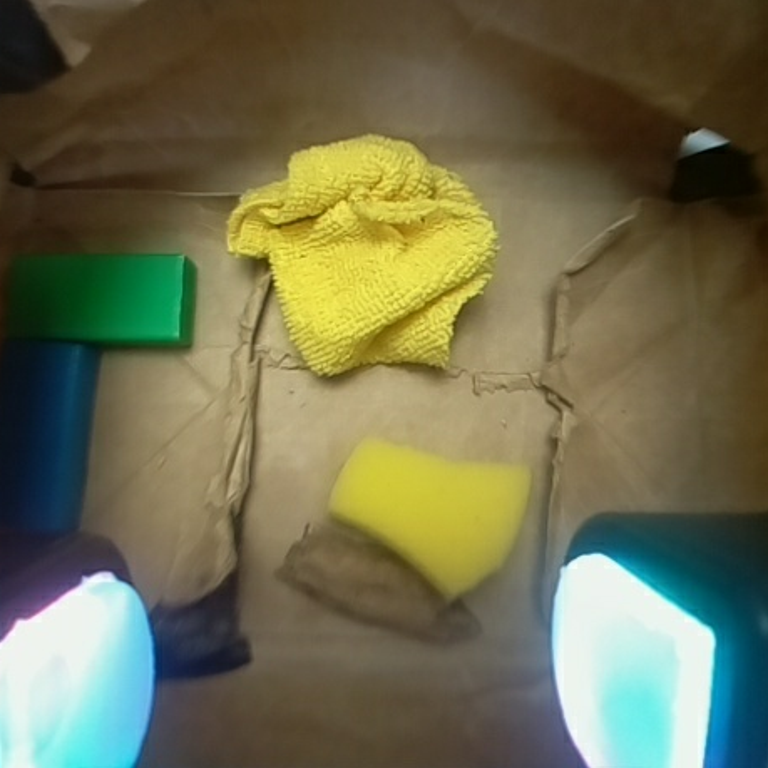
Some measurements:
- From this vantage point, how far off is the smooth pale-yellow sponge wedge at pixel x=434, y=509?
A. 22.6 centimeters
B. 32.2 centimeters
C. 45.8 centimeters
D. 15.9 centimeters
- D
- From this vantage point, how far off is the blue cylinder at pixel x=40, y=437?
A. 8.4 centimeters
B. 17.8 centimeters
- B
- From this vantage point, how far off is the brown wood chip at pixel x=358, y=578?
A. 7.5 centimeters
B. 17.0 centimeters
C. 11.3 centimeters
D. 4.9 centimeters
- B
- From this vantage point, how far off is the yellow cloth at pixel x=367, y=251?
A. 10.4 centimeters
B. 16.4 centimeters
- B
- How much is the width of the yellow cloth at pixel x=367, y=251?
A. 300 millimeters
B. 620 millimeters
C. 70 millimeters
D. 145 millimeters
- C
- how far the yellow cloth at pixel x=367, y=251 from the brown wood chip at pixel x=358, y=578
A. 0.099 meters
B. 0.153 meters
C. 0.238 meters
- A
